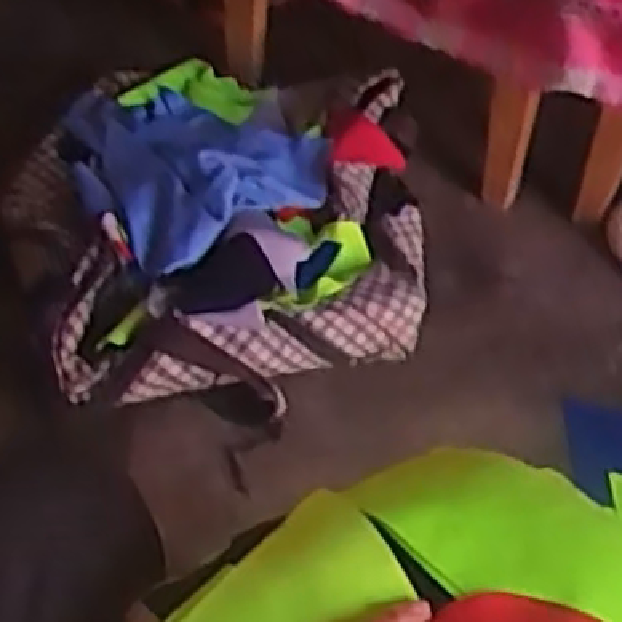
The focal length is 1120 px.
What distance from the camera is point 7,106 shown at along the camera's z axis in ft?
5.28

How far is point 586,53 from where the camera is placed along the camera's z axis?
98.3 cm

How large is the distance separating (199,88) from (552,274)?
0.46m

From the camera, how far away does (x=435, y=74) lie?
4.433ft

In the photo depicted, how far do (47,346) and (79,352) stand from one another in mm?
41

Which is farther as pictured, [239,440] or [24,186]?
[24,186]

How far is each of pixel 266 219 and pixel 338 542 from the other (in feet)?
2.09

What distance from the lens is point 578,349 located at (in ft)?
3.86

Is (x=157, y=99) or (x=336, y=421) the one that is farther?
(x=157, y=99)

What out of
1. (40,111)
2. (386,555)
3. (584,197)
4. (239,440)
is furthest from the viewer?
(40,111)

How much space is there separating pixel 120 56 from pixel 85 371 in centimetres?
58.7

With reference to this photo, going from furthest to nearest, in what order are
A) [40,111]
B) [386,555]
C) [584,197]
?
[40,111] > [584,197] > [386,555]

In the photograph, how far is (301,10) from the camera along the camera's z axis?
4.733 ft

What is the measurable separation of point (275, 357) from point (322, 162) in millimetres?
233

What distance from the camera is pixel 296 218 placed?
119.7cm

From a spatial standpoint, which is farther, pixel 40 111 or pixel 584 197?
pixel 40 111

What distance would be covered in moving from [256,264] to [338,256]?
0.09m

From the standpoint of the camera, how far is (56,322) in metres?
1.11

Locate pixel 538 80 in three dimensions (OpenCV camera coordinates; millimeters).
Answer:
(208, -211, 1029)

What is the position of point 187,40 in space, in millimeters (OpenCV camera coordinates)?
(-155, -340, 1425)

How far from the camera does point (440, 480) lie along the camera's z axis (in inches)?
23.97

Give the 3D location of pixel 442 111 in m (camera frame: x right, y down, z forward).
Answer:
(0.160, -0.243, 1.370)

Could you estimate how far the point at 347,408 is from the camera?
1148mm
